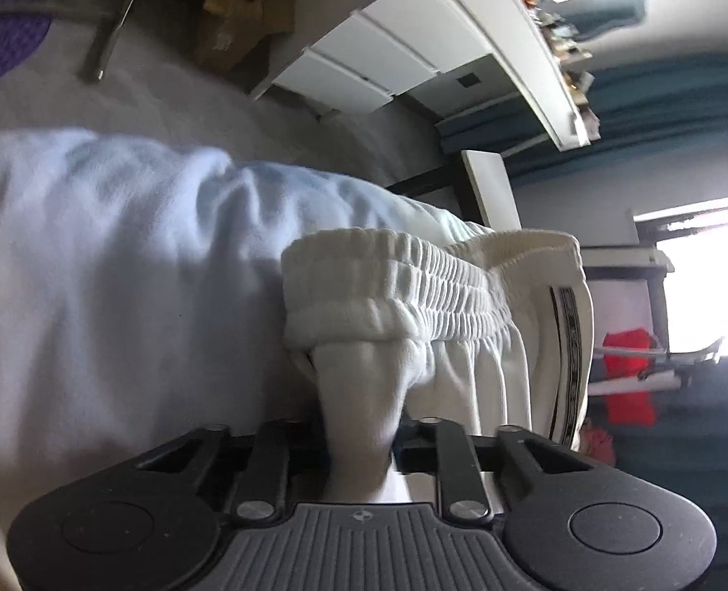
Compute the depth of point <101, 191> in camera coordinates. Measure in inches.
4.3
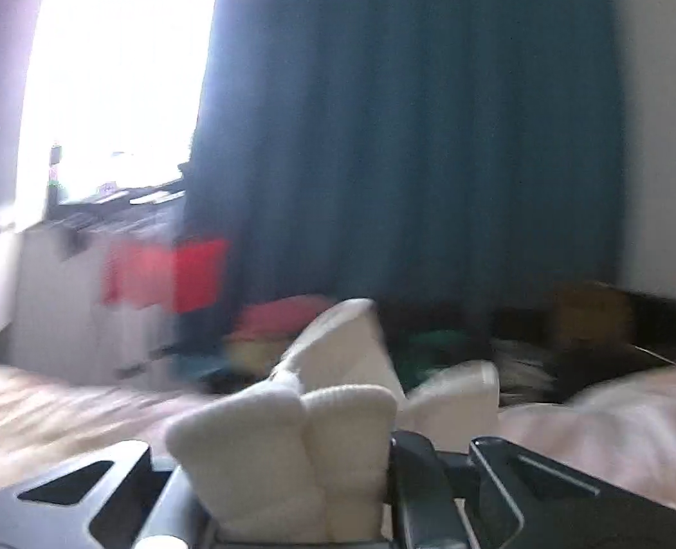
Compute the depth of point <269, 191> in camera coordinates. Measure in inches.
61.2
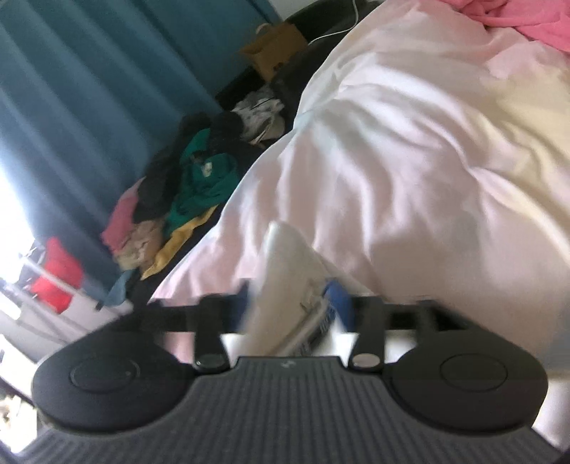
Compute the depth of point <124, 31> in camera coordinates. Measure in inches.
32.1
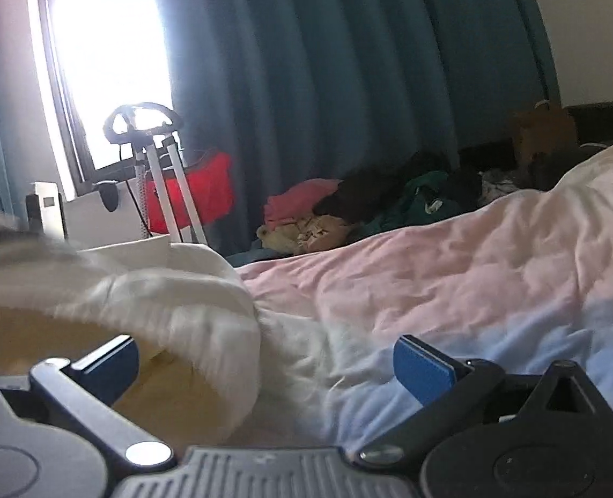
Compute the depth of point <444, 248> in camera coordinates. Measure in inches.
19.9
